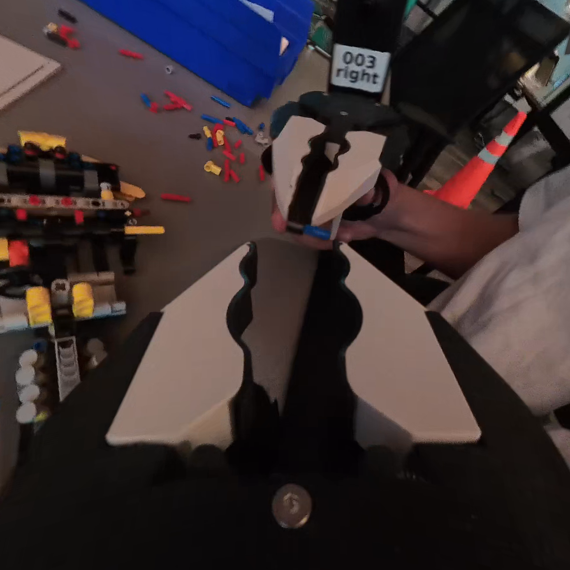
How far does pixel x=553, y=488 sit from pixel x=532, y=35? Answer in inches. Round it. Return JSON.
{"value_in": 52}
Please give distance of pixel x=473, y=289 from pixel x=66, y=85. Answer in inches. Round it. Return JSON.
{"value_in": 16}
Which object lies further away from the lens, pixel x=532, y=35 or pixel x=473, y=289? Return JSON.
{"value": "pixel x=532, y=35"}
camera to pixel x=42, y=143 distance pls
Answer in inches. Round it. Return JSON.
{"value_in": 9}
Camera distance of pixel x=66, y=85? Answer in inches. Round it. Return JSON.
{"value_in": 12}
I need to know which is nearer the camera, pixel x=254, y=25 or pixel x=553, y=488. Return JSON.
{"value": "pixel x=553, y=488"}
